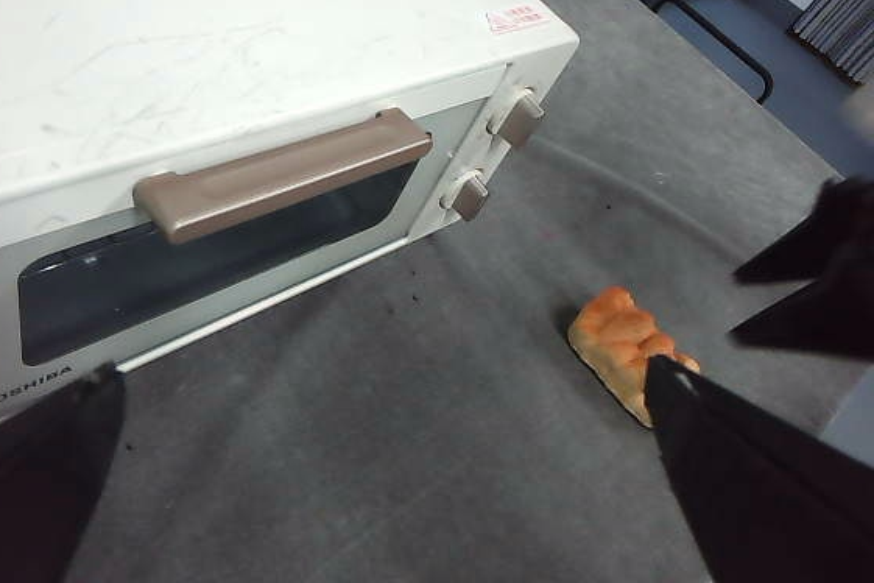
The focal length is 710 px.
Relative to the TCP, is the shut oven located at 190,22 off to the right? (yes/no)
no
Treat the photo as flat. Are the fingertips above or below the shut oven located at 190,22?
In the photo, the fingertips are below the shut oven located at 190,22.
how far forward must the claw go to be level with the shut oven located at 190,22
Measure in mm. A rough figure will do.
The shut oven located at 190,22: 211 millimeters.
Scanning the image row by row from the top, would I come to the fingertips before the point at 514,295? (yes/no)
No.
